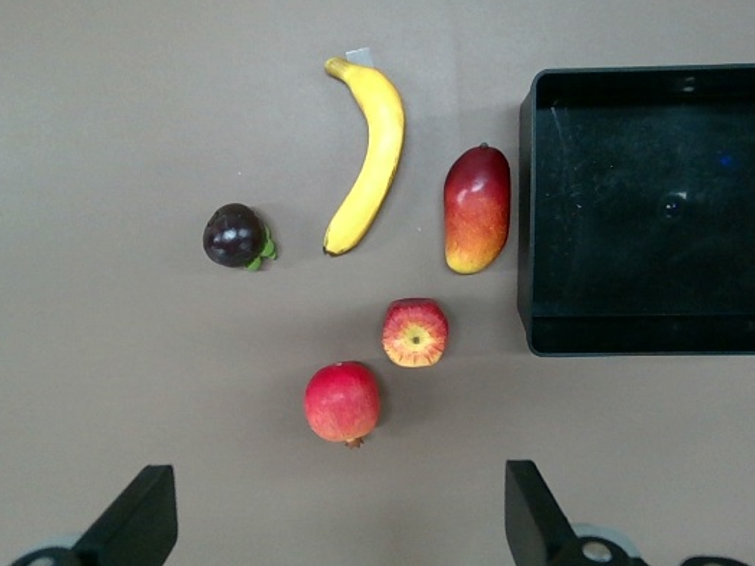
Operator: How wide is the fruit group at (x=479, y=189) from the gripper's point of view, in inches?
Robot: 2.3 in
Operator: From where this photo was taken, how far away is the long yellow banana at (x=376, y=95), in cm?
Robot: 52.3 cm
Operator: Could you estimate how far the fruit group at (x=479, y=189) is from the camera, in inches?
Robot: 19.9 in
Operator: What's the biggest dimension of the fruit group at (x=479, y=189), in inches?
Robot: 4.6 in
